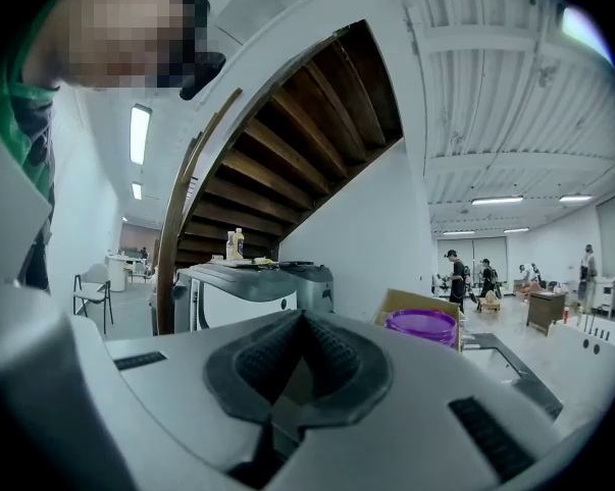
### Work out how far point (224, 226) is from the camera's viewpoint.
65.1 in

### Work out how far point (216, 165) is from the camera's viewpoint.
35.7 in

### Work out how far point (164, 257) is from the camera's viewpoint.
45.0 in

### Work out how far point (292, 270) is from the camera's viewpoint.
51.2 in

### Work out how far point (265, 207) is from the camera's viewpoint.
61.3 in

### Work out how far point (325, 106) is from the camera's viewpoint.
34.7 in

